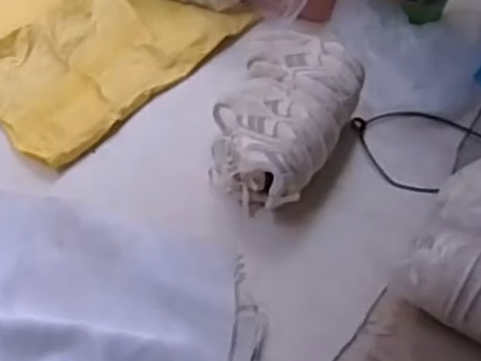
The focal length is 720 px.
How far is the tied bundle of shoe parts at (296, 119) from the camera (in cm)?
119.3
